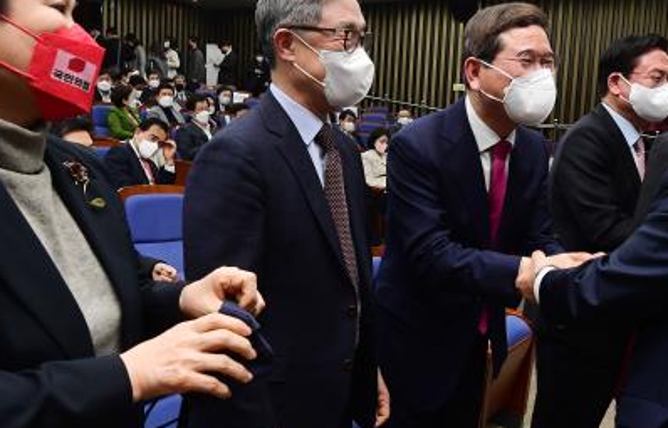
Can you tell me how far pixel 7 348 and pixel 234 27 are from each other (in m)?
17.3

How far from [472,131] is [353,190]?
42 centimetres

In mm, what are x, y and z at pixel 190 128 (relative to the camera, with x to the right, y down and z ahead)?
(-1515, -901, 7921)

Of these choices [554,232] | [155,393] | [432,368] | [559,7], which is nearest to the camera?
[155,393]

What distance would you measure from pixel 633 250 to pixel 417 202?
611mm

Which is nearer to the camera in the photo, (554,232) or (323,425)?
(323,425)

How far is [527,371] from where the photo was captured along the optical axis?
316 centimetres

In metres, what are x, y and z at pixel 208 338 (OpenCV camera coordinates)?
(-0.13, 0.13, 0.79)

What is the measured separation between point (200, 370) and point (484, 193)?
1.12 meters

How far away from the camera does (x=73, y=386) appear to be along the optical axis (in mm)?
751

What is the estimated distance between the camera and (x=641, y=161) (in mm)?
2256

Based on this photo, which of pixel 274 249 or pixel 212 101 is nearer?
pixel 274 249

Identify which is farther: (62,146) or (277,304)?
(277,304)

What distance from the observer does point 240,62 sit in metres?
17.3

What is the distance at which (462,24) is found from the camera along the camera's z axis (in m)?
13.6

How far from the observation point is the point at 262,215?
4.25 ft

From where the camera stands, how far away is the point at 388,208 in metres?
1.79

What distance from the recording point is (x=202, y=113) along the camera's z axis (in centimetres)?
828

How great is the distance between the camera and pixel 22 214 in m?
0.87

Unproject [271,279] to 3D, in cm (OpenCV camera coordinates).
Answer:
(-11, 12, 133)

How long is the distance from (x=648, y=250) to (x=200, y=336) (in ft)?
2.47

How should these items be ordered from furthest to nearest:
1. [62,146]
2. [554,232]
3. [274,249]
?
1. [554,232]
2. [274,249]
3. [62,146]

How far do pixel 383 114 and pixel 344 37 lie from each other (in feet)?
36.3
